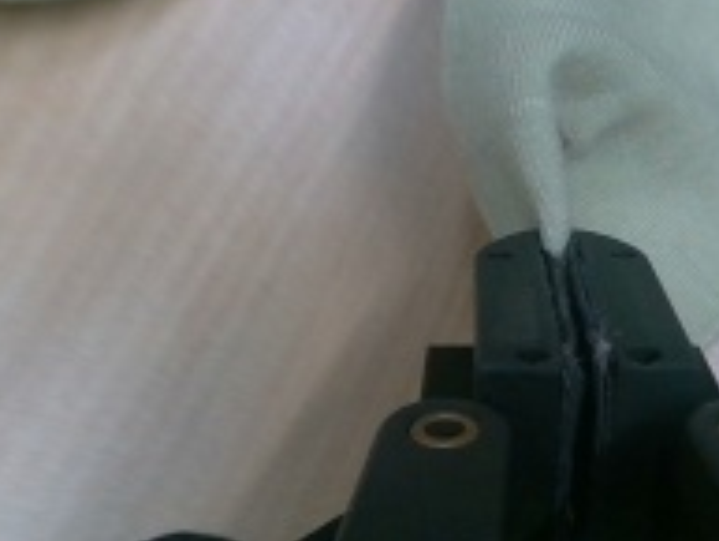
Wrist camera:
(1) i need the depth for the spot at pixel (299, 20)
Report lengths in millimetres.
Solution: Around 155 mm.
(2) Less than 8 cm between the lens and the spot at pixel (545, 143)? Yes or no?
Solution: No.
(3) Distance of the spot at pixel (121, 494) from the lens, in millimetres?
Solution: Around 132 mm.
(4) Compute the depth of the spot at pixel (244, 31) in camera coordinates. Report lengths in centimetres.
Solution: Around 15.5 cm.
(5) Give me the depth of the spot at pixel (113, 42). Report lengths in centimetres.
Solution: Around 15.6 cm.
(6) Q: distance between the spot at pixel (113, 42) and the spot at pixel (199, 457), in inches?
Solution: Around 3.0 in.
